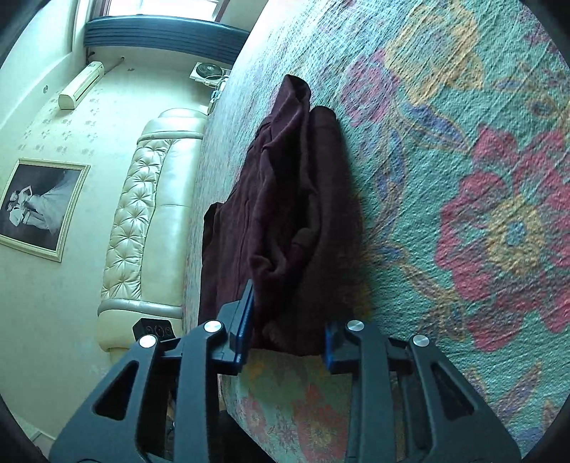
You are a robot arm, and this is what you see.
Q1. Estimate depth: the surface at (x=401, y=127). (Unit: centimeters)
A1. around 9.3 cm

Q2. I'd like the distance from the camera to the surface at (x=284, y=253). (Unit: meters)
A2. around 0.112 m

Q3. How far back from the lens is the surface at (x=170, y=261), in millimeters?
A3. around 1101 mm

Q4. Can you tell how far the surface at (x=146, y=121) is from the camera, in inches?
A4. around 65.1 in

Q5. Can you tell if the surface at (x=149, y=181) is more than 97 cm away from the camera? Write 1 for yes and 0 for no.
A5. 1

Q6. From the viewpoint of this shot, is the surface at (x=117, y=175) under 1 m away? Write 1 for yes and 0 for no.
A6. 0

